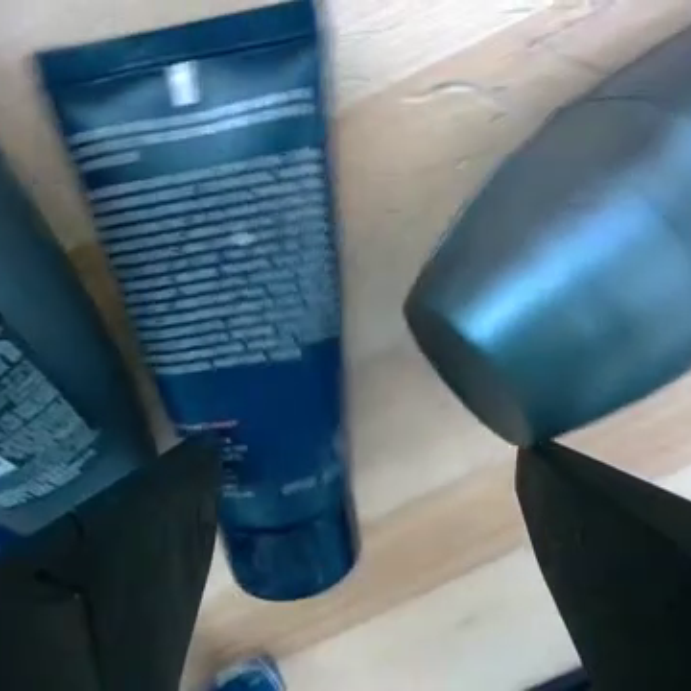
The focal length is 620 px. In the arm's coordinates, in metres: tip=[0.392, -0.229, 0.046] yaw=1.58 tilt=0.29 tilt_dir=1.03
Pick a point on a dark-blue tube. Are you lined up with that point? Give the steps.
Dark-blue tube: pixel (217, 271)
Going straight down, the gripper lands at: (354, 426)
Offset right in the image ≈ -0.023 m
Offset up in the image ≈ 0.033 m
Image right, in the arm's axes = (cos(yaw), sin(yaw)) = (cos(1.58), sin(1.58)) = (-0.009, 1.000)
Image up, in the arm's axes = (-sin(yaw), cos(yaw)) = (-1.000, -0.009)
Move = offset right * image right + offset up * image up = -0.023 * (-0.009, 1.000) + 0.033 * (-1.000, -0.009) = (-0.033, -0.023) m
New position = tip + move = (0.392, -0.229) + (-0.033, -0.023) = (0.359, -0.252) m
Length of the move = sqrt((-0.033)^2 + (-0.023)^2) = 0.040 m
Lined up (within 0.02 m)? 0.040 >= 0.02, so no
